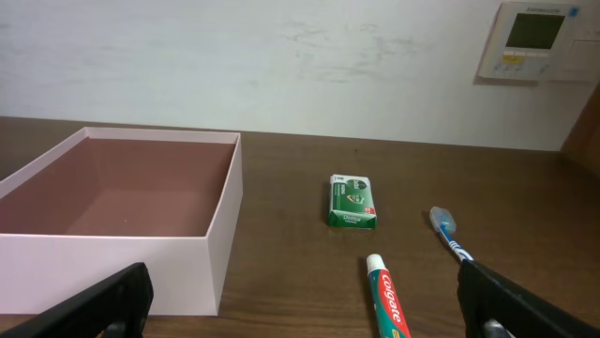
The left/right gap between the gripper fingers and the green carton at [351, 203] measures 65 millimetres to the right.
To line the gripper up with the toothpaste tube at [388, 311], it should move 77 millimetres to the right and 146 millimetres down.
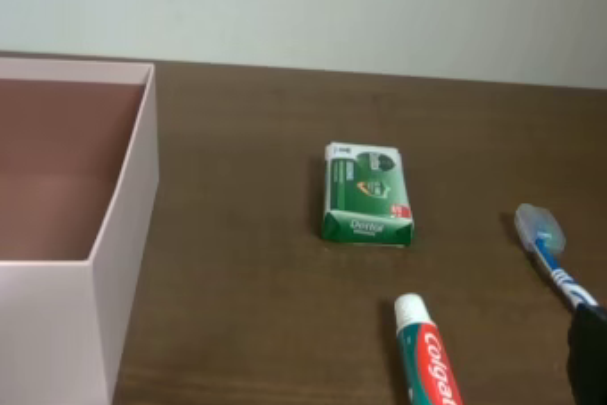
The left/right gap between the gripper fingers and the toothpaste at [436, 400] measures 77 millimetres to the right.
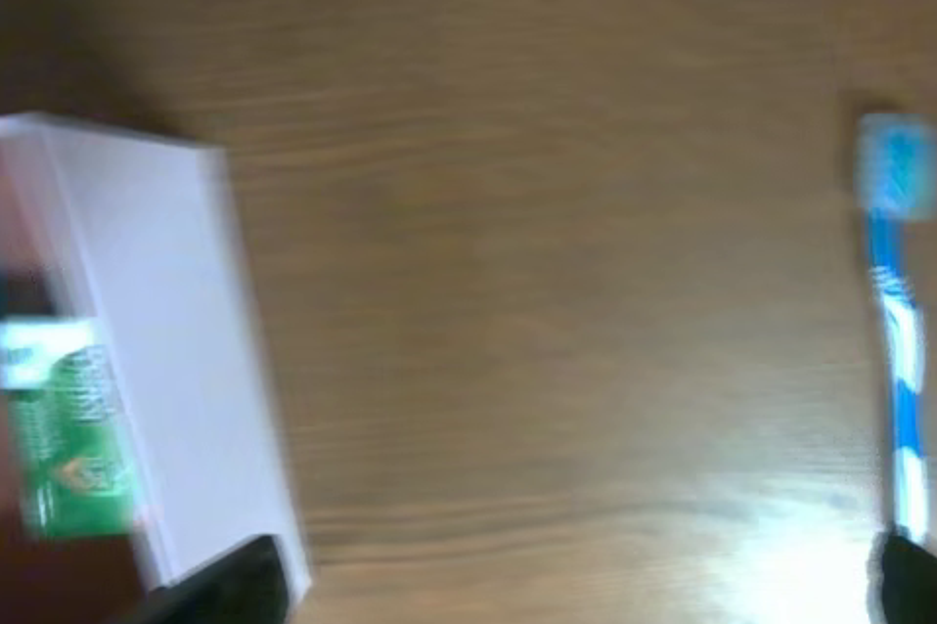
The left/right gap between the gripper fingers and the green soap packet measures 191 millimetres to the left.
